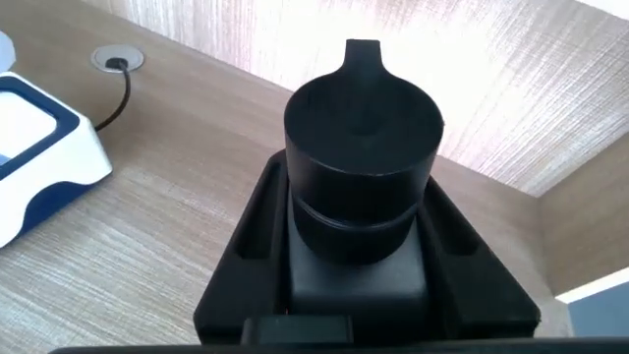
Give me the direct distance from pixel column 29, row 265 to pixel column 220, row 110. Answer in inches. ~9.2 inches.
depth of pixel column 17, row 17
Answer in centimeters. ~40.9 centimeters.
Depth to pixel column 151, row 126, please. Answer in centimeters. ~34.8 centimeters.
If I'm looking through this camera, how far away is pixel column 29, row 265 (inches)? ~9.3 inches.
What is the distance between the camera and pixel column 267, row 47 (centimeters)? ~41.6 centimeters.
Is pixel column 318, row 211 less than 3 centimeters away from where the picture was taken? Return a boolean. False
